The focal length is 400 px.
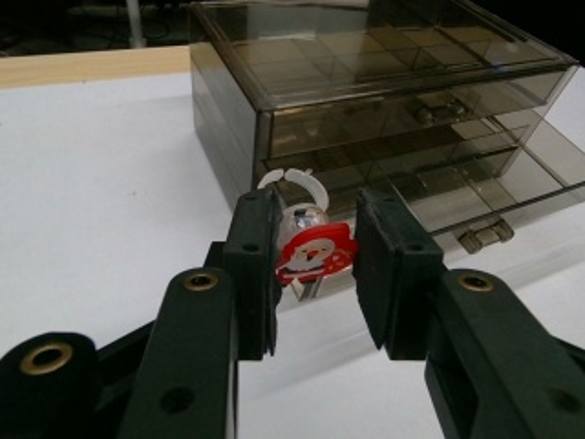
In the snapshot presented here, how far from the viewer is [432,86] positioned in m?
0.225

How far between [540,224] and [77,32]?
6.559ft

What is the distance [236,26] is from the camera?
0.269m

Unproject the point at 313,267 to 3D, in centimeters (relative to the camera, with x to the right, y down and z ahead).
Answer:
(0.5, 1.2, 10.2)

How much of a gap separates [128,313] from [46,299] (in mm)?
47

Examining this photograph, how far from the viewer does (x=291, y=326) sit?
0.228 metres

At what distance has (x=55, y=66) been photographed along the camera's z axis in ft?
1.341

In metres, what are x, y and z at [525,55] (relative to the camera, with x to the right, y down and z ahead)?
(0.169, -0.119, 0.288)

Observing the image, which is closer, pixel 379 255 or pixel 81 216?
pixel 379 255

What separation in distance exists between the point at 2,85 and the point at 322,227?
416 mm

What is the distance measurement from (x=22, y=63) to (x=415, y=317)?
0.484 meters

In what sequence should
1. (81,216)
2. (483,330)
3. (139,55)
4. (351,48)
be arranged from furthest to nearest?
(139,55)
(351,48)
(81,216)
(483,330)

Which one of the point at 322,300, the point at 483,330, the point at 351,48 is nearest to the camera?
the point at 483,330

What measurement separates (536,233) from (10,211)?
377mm

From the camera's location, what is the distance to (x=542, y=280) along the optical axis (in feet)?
0.899

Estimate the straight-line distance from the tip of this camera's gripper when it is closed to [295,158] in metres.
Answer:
0.116

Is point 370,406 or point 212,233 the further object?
point 212,233

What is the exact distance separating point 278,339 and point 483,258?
0.520ft

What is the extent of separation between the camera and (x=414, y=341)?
85mm

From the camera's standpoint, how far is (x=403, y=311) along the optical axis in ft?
0.270

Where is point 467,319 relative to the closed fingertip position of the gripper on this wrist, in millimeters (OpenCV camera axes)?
(19, 14, -48)

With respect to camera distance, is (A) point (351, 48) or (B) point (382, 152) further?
(A) point (351, 48)

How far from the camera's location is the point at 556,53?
0.272 metres

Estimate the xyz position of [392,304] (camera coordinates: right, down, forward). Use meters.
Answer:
(0.021, 0.018, 0.083)

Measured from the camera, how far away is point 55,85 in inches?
14.08

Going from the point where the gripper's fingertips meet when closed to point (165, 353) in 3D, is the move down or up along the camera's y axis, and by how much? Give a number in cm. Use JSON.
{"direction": "down", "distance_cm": 1.7}

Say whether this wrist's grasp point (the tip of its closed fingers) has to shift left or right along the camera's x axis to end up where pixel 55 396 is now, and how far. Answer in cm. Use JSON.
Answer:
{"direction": "left", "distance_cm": 4.0}
